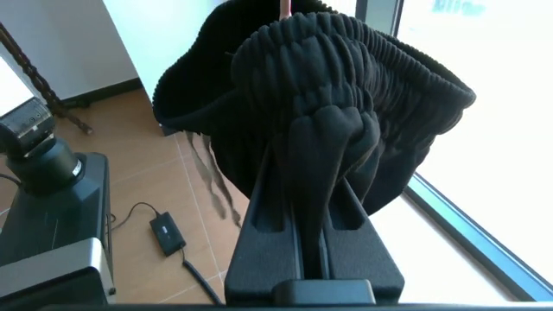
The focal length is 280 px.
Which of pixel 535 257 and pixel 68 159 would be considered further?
pixel 535 257

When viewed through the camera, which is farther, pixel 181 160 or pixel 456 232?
pixel 181 160

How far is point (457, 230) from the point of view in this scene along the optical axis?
1.120 metres

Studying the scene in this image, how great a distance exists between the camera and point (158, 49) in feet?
5.696

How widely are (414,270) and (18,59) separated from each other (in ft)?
8.853

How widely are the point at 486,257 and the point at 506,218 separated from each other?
18.3 centimetres

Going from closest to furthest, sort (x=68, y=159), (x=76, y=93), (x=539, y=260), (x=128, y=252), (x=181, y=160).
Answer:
(x=68, y=159) → (x=539, y=260) → (x=128, y=252) → (x=181, y=160) → (x=76, y=93)

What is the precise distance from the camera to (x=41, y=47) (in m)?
2.115

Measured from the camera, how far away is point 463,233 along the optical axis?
1.105m

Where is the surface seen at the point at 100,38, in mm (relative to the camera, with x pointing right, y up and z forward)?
(-1435, 975, 2263)

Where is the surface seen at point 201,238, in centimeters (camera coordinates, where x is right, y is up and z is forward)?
(-35.8, -40.0, 135.9)

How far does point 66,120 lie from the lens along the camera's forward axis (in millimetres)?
2298

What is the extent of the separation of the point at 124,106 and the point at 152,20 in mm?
1056

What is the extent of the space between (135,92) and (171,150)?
3.527 ft

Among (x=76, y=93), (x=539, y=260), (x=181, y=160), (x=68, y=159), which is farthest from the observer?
(x=76, y=93)

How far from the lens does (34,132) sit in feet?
1.364

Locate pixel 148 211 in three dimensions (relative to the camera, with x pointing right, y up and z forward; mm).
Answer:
(-695, -297, 1520)

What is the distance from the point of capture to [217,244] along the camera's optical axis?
132.6cm

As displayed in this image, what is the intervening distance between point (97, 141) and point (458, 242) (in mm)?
2326

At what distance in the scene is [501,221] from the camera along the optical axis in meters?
1.101

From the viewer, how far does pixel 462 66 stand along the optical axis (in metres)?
1.022

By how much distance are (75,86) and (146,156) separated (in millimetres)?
1167
